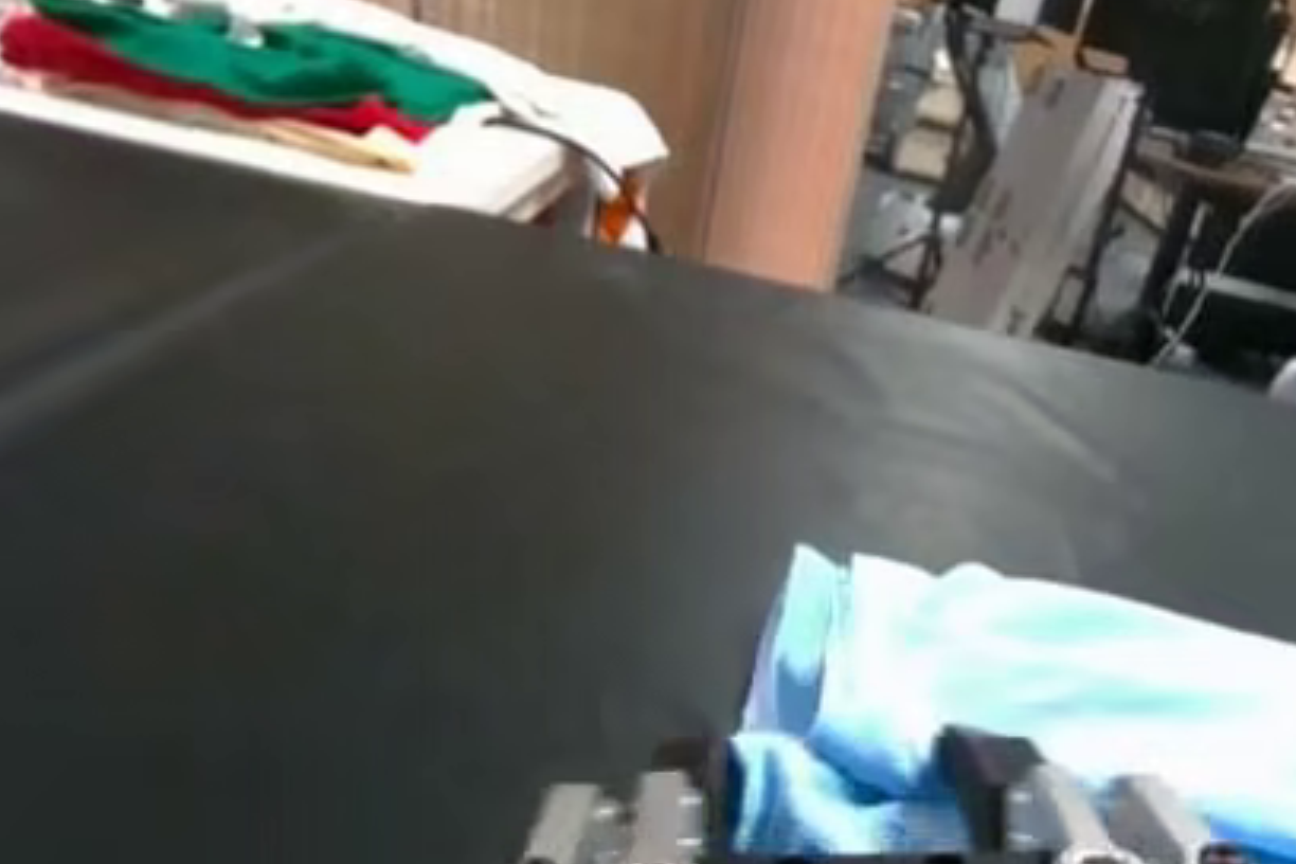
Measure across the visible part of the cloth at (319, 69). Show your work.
True size ~ 24.3 cm
Opposite edges: (97, 40), (487, 91)
Size in pixels = sqrt((487 - 97)**2 + (91 - 40)**2) = 393 px
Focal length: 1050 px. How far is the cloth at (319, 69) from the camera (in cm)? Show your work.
Distance from the camera = focal length * true size / size in pixels = 1050 * 24.3 / 393 = 64.9 cm
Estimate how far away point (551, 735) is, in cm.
23.0
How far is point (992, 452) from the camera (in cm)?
42.2
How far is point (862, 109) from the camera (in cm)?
136.8
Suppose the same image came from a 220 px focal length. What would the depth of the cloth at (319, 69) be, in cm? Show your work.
Distance from the camera = focal length * true size / size in pixels = 220 * 24.3 / 393 = 13.6 cm
